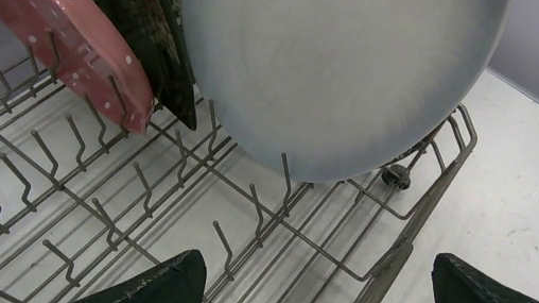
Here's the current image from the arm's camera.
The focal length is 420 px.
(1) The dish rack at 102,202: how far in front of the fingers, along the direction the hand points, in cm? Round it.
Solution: 20 cm
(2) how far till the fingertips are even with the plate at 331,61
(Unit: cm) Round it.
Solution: 19 cm
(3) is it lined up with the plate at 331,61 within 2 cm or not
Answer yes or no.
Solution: no
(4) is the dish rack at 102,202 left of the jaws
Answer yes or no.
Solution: yes
